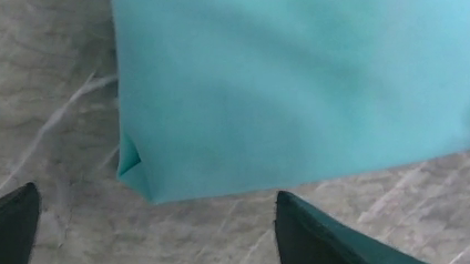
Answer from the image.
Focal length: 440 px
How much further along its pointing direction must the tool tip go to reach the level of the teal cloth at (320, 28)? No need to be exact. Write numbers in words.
seven centimetres

